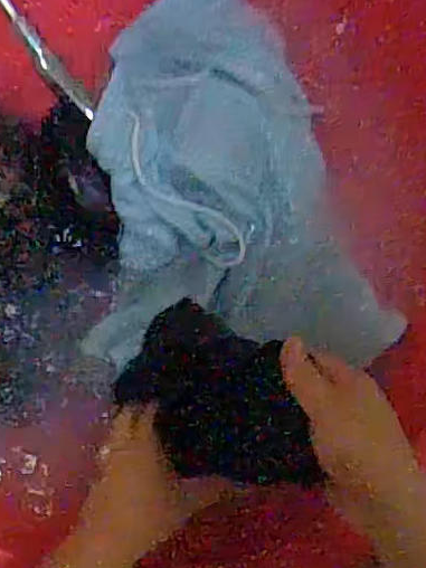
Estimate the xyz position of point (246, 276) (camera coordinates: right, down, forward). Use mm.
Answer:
(34, -7, 665)

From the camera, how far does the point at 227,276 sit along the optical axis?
663mm

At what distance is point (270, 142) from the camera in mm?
675

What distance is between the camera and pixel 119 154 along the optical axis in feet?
2.05

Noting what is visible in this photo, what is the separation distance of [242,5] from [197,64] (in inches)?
3.06

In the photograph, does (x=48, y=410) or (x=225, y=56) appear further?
(x=225, y=56)

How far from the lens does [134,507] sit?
568mm

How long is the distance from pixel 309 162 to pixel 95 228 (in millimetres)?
230

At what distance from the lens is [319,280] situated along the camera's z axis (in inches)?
25.86

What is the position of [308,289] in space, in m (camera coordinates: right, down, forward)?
(0.096, 0.005, 0.659)

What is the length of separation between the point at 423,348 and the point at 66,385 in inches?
13.24

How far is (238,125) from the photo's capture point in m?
0.67

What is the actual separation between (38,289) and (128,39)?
0.26 metres

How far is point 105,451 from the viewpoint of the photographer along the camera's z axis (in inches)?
23.06

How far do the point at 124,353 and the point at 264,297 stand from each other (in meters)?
0.15

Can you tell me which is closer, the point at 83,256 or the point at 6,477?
the point at 6,477

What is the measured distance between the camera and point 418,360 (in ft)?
2.01

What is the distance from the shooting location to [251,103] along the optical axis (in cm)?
67.0

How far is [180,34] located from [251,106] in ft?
0.33

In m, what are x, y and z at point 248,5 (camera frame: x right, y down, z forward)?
(0.036, -0.282, 0.673)

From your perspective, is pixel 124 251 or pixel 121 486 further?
pixel 124 251
